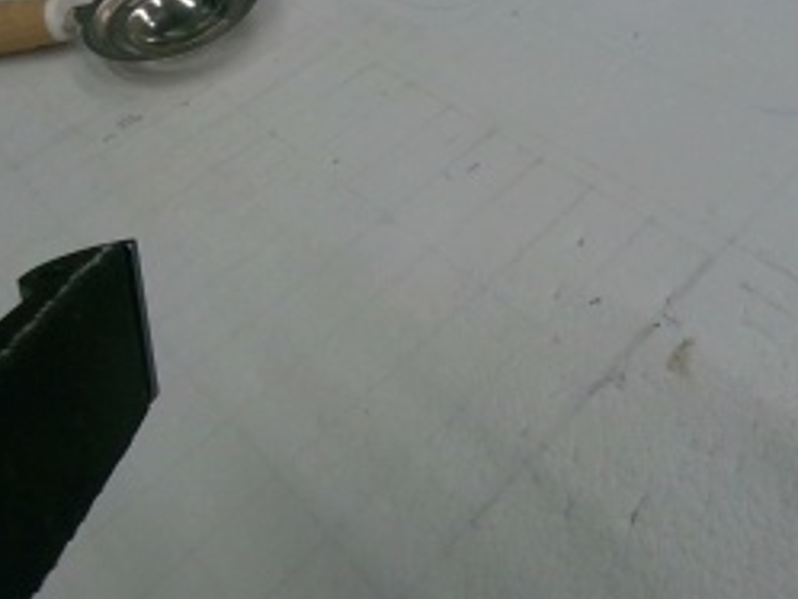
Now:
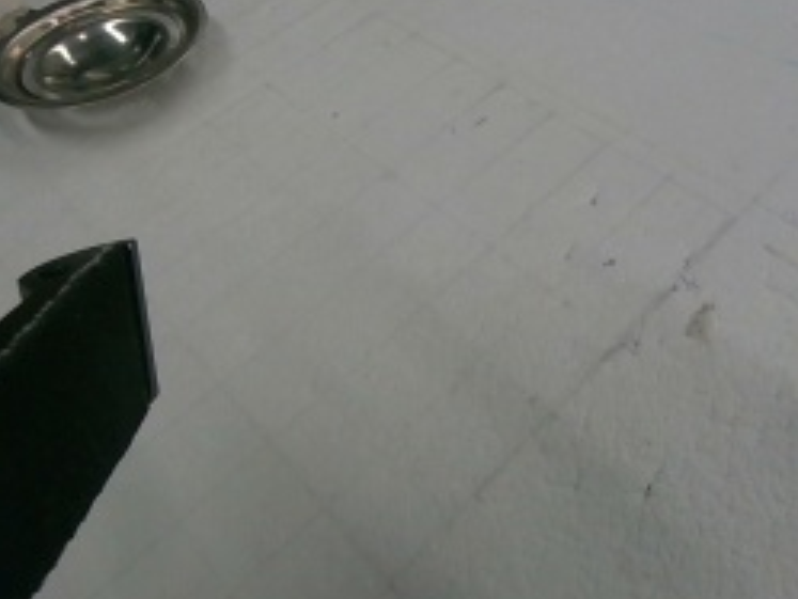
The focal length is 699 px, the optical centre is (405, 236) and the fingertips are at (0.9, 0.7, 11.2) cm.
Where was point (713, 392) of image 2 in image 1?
[693, 423]
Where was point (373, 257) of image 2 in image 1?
[372, 298]
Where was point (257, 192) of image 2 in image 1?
[262, 235]
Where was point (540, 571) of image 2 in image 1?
[533, 594]
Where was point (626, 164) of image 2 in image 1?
[610, 207]
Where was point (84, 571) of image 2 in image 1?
[102, 595]
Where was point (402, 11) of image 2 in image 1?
[398, 61]
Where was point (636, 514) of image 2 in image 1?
[622, 539]
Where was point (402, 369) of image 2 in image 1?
[401, 404]
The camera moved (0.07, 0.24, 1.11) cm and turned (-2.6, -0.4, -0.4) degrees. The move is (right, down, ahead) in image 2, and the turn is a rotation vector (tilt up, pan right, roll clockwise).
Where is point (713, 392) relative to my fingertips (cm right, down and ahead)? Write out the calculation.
In image 1: (693, 423)
Lens distortion: small
Corrected for the turn = (693, 423) rotated by (2.6, 0.4, 0.4) degrees = (694, 392)
Disparity in x = 694 - 713 = -19 px
Pixels from centre = 694 - 405 = 289 px
Depth = (focal length * move right - pixels from centre * move ahead) / disparity = (699 * 0.07 - 289 * 1.11) / (-19) = (48.93 - 320.79) / (-19) = -271.86 / (-19) = 14.3 cm
Right of the camera = (x - centre x) * depth / focal length = (713 - 405) * 14.3 / 699 = 6.3 cm
Down from the camera = (y - centre y) * depth / focal length = (392 - 236) * 14.3 / 699 = 3.2 cm
Offset = (right, down, depth) - fingertips = (6.3, 3.2, 14.3) - (0.9, 0.7, 11.2) = (5.4, 2.5, 3.1) cm
Is that point where the fingertips would close? no
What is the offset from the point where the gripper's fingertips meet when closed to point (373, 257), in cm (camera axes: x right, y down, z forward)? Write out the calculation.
In image 1: (372, 298)
Lens distortion: small
Corrected for the turn = (372, 298) rotated by (2.6, 0.4, 0.4) degrees = (377, 266)
Disparity in y = 266 - 257 = 9 px, too small to triangulate
Depth by eye ~ 17.9 cm
Right of the camera = (x - centre x) * depth / focal length = (373 - 405) * 17.9 / 699 = -0.8 cm
Down from the camera = (y - centre y) * depth / focal length = (257 - 236) * 17.9 / 699 = 0.5 cm
Offset = (right, down, depth) - fingertips = (-0.8, 0.5, 17.9) - (0.9, 0.7, 11.2) = (-1.7, -0.2, 6.7) cm
Is that point where the fingertips would close? no
